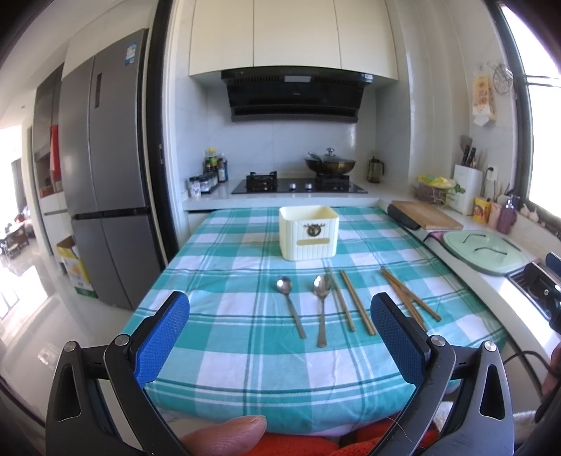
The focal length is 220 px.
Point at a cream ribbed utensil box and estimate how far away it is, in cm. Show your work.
Position in the image: (308, 230)
Endpoints: (279, 234), (337, 231)
Apparent span = √((337 - 279)² + (234 - 231)²) = 58 px
Actual span ≈ 16.2 cm
Distance from the camera = focal length × actual span / apparent span = 220 × 16.2 / 58 = 61.4 cm
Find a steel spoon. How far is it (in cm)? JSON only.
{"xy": [283, 284], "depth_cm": 48.6}
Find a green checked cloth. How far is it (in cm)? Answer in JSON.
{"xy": [240, 358], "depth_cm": 31.5}
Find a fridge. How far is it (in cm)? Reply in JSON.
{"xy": [102, 160], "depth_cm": 86.3}
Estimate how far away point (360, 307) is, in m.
0.418
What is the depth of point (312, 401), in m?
0.239
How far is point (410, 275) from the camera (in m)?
0.511
